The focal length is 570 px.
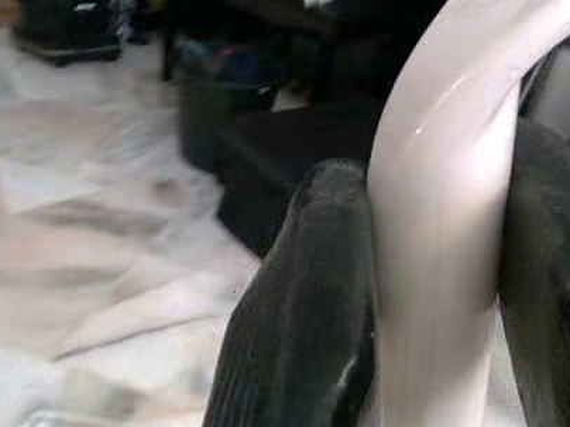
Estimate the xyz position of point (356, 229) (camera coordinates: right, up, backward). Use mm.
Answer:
(9, -2, -72)

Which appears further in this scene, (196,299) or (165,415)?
(196,299)

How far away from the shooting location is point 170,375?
3.198 ft

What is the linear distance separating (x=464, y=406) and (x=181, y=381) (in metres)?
0.922

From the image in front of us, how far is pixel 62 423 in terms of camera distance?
2.948 feet

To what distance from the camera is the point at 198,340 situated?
3.402 ft

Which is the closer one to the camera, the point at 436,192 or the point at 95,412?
the point at 436,192

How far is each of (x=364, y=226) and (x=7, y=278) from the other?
3.749 ft

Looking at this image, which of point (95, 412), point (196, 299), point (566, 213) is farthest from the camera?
point (196, 299)

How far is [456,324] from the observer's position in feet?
0.287

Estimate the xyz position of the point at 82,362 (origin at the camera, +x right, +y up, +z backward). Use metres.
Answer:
(-0.323, -0.239, -0.976)

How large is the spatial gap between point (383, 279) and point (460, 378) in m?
0.026

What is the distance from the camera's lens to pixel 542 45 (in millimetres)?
63

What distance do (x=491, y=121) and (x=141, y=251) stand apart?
117.4 cm

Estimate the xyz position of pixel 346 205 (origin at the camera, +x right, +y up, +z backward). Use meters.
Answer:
(0.008, 0.001, -0.076)

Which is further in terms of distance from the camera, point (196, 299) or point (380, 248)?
point (196, 299)

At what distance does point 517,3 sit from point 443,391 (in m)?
0.064

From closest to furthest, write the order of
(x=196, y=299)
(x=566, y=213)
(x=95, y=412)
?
(x=566, y=213)
(x=95, y=412)
(x=196, y=299)

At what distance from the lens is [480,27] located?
0.065 m

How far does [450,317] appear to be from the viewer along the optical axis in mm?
86

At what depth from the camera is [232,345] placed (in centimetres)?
6.7

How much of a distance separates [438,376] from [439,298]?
0.018m

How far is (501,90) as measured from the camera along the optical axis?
66mm
